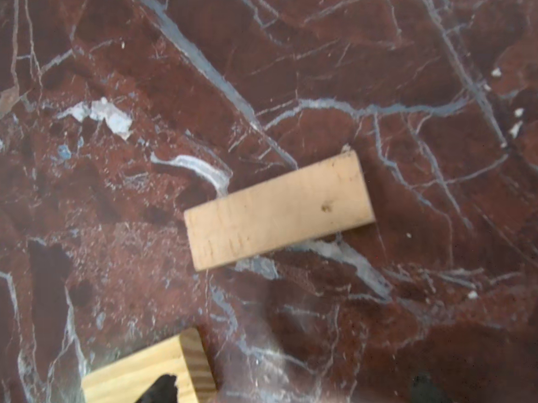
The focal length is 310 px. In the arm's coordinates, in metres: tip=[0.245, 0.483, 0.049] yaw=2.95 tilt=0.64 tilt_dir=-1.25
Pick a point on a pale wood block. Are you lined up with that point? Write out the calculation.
Pale wood block: pixel (113, 387)
Spot straight below the gripper: (315, 350)
Offset right in the picture ≈ -0.091 m
Offset up in the picture ≈ -0.020 m
Picture right, in the arm's axes = (cos(yaw), sin(yaw)) = (cos(2.95), sin(2.95)) = (-0.982, 0.190)
Picture up, in the arm's axes = (-sin(yaw), cos(yaw)) = (-0.190, -0.982)
Move = offset right · picture right + offset up · picture up = -0.091 · (-0.982, 0.190) + (-0.020) · (-0.190, -0.982) = (0.093, 0.002) m
Goal = tip + move = (0.245, 0.483) + (0.093, 0.002) = (0.338, 0.485) m
Distance to move = √(0.093² + 0.002²) = 0.093 m
Lined up (within 0.02 m)? 0.093 ≥ 0.02, so no
